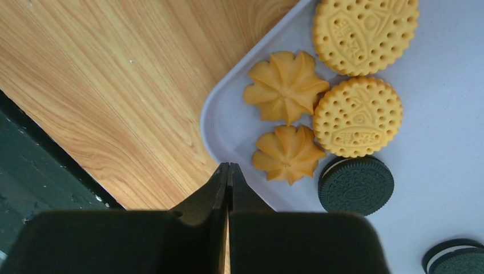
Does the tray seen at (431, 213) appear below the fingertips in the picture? Yes.
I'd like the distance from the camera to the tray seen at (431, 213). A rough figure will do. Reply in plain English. Relative to the camera, the tray sits at a depth of 178 mm.
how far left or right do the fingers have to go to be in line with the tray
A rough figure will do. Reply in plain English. For the fingers to line up with the tray, the hand should shift 146 mm right.
